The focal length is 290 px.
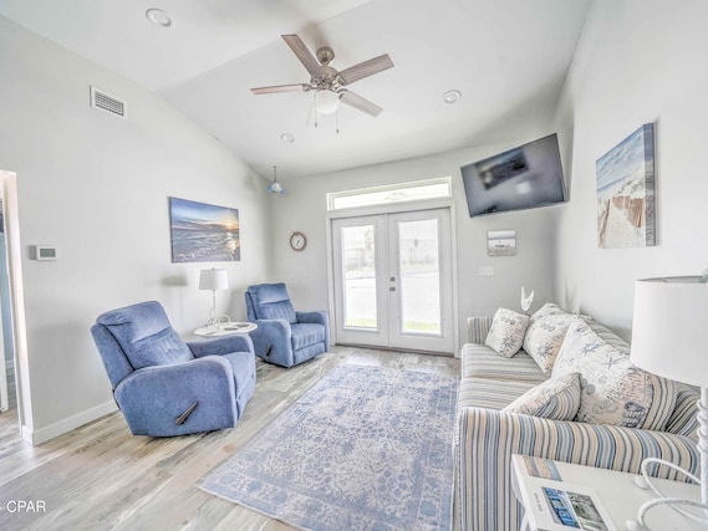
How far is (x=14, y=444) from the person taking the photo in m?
2.13

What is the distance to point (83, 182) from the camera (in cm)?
246

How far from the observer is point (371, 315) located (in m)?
4.23

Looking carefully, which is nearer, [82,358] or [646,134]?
[646,134]

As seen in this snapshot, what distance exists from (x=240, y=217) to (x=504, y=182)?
3414mm

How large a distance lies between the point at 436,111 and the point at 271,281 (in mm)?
3406

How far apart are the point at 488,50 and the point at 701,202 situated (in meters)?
1.96

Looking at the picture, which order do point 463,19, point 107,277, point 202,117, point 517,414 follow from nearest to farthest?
point 517,414, point 463,19, point 107,277, point 202,117

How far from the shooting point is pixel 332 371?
11.0 ft

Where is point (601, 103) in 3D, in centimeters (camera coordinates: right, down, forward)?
(169, -110, 194)

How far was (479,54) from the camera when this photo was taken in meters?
2.38

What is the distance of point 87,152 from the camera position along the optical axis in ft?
8.17

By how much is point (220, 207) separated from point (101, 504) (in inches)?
120

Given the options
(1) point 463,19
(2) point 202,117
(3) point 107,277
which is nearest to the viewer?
(1) point 463,19

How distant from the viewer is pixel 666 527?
0.73 m

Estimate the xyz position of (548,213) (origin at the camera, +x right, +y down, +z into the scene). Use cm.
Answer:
(222, -60, 326)

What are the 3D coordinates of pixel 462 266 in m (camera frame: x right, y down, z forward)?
(1.38, 0.02, 3.65)

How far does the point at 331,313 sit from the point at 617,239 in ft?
11.2

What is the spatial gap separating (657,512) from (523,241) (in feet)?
9.83

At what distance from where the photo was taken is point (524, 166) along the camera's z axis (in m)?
2.77

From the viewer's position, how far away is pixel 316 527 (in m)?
1.41

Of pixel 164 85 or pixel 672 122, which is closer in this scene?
pixel 672 122

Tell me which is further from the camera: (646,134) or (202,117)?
(202,117)
